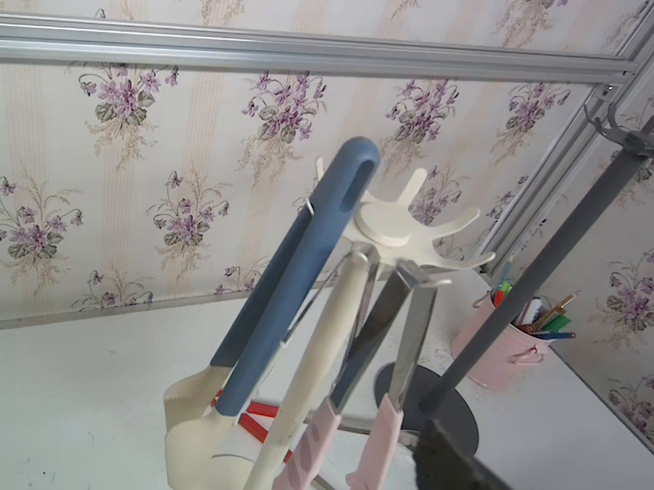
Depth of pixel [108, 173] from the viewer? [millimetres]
489 millimetres.
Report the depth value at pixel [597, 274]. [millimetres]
932 millimetres.
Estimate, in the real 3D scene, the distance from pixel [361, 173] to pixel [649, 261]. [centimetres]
81.4 centimetres.
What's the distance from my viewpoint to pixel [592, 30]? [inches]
30.3 inches.
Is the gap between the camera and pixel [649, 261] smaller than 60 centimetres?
No.
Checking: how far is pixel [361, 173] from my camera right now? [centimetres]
20.4 centimetres.
